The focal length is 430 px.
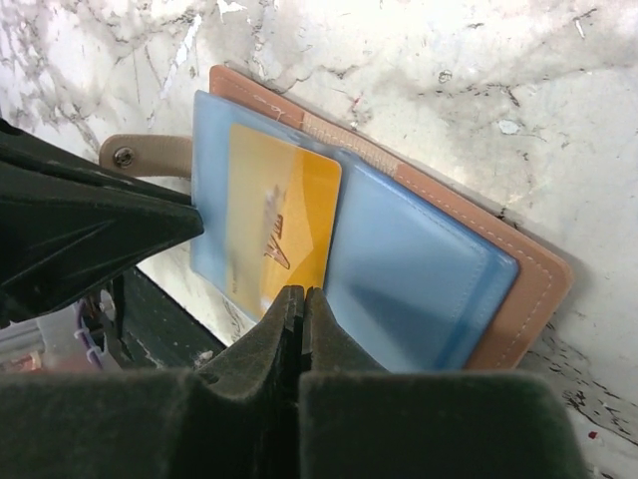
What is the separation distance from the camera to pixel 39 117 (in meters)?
0.417

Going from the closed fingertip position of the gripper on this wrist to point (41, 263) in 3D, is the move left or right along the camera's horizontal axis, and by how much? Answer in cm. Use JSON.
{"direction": "left", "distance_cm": 10.6}

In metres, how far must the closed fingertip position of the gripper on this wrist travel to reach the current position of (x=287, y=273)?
0.026

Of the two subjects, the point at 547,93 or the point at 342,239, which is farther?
the point at 342,239

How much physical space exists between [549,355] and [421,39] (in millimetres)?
96

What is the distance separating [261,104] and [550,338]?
0.417 feet

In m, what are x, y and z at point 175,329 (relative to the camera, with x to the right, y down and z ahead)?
(-0.100, 0.063, 0.301)

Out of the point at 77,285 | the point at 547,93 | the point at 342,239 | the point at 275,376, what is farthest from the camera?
the point at 77,285

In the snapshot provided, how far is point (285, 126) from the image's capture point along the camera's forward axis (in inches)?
6.25

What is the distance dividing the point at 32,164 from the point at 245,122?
0.082 m

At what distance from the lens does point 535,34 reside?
102 mm

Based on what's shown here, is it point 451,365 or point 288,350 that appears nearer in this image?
point 288,350

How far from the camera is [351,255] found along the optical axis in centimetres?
15.0

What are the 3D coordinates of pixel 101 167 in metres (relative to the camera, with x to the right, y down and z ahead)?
(-0.091, -0.030, 0.180)

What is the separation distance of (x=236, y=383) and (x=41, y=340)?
2.549ft

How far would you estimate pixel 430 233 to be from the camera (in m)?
0.125

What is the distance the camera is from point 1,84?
0.495 metres

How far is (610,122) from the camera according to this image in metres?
0.096

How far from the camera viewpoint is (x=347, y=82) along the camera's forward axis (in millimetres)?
145

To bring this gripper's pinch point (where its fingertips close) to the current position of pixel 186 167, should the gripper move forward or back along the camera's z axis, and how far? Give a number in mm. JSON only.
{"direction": "forward", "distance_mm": 67}

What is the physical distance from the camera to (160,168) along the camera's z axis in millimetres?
209

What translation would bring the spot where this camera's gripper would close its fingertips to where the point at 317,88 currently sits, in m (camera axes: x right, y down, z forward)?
(0.004, -0.074, 0.006)

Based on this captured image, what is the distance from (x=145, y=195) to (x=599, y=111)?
0.536 ft

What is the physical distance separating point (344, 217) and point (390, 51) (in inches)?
2.13

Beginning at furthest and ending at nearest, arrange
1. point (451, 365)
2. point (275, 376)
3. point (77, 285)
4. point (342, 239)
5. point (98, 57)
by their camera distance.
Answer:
point (98, 57) → point (77, 285) → point (342, 239) → point (451, 365) → point (275, 376)

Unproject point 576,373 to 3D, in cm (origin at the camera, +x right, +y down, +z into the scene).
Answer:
(6.9, 3.6, 11.3)
